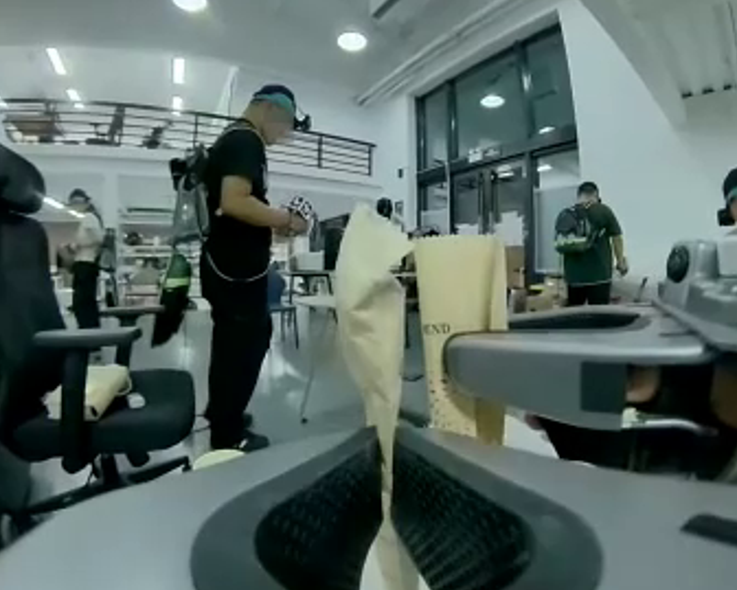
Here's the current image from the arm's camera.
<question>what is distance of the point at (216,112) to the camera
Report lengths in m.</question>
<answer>Roughly 6.07 m.</answer>
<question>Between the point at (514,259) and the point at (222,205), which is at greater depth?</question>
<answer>The point at (514,259), by depth.</answer>
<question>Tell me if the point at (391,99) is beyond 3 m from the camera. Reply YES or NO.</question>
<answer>YES</answer>
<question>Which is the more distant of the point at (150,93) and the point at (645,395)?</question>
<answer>The point at (150,93) lies farther out.</answer>
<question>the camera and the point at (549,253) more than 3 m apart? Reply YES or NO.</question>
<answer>YES</answer>
